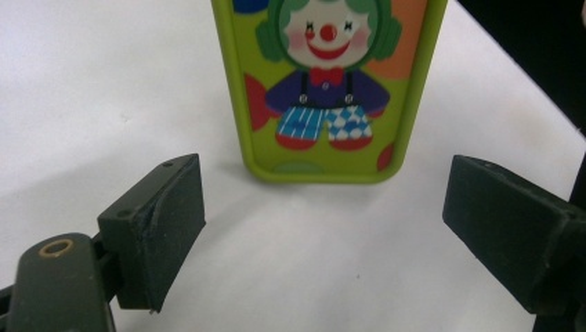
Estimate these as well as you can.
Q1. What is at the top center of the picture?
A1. A green object with a clown design

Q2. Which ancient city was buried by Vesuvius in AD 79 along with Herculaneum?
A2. Pompeii was buried by the eruption.

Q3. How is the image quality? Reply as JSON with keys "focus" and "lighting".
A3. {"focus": "slightly soft", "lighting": "adequate"}

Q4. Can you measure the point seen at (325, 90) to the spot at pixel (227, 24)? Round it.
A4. Taking depth into account, the point seen at (325, 90) and the spot at pixel (227, 24) are 4 centimeters apart.

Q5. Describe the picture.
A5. A robot gripper's two dark jaws are open on either side of a green object decorated with a cartoon clown on a white surface.

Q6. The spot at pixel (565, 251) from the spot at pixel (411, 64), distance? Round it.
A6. The spot at pixel (565, 251) and the spot at pixel (411, 64) are 7 centimeters apart.

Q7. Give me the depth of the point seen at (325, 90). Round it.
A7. The point seen at (325, 90) sits 11 centimeters from the camera.

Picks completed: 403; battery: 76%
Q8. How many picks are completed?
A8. 403 picks have been completed.

